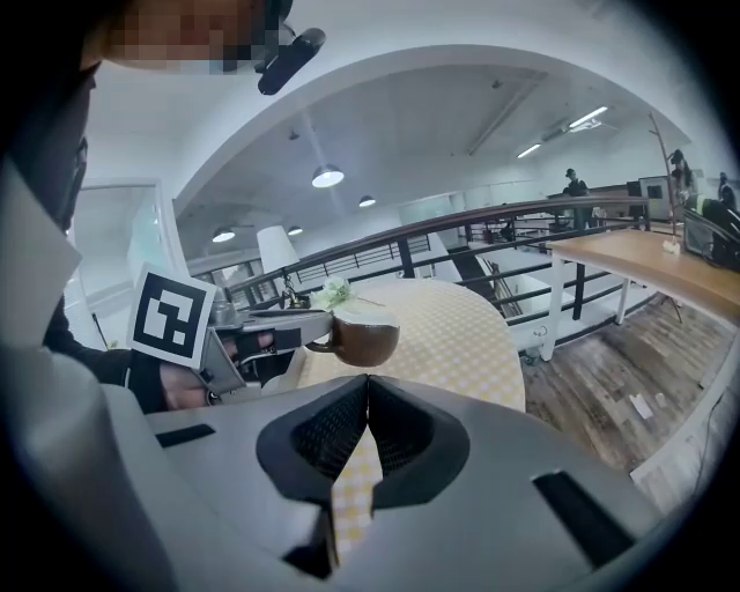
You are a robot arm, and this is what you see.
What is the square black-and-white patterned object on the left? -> A printed visual marker
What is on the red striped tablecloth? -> The tablecloth is yellow and white checked, not red striped.
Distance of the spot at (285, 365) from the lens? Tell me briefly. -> The scene depth at the spot at (285, 365) is 185 mm.
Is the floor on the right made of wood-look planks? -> Yes, the floor on the right has wood-look planks.
